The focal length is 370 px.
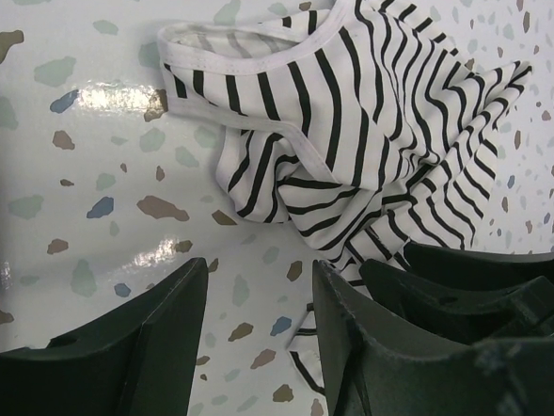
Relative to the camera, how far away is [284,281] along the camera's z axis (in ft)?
0.875

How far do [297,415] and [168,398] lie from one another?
23.3cm

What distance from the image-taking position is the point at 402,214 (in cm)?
25.8

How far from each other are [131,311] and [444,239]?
275 mm

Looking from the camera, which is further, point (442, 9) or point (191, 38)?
point (442, 9)

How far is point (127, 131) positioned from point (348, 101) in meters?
0.122

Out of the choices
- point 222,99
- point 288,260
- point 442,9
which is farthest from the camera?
point 442,9

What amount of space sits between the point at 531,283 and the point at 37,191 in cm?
22.7

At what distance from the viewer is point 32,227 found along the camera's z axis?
186 millimetres

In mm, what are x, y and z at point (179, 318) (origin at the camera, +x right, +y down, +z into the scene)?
(-27, 31, 102)

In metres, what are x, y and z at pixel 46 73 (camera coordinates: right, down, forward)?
(-0.114, -0.066, 0.180)

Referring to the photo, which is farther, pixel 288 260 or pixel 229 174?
pixel 288 260

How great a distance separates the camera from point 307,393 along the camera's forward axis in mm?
292

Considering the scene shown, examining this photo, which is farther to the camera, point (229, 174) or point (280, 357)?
point (280, 357)

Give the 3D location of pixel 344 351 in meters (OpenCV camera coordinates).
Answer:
(0.015, 0.032, 0.081)

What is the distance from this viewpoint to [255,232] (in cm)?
24.9

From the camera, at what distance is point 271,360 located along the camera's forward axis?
271mm

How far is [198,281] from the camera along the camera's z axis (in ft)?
0.422

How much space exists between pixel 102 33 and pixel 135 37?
16 millimetres

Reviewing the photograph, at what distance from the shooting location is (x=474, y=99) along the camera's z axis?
270 millimetres

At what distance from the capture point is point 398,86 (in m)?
0.249

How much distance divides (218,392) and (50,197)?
0.167 metres

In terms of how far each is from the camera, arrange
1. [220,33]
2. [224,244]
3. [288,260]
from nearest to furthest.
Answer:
[220,33], [224,244], [288,260]
